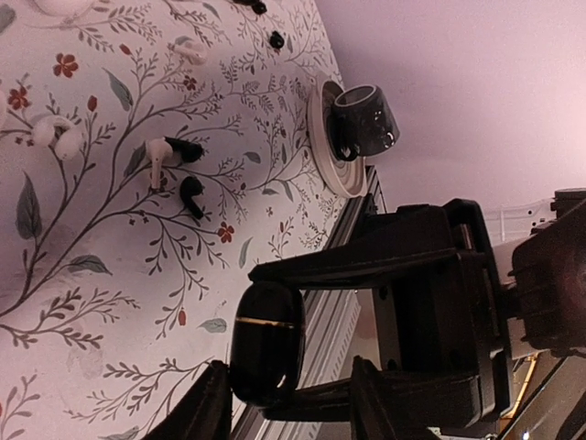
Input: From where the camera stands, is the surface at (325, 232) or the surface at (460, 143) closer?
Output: The surface at (325, 232)
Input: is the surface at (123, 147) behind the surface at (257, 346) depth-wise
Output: Yes
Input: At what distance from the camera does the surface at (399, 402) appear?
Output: 6.6 centimeters
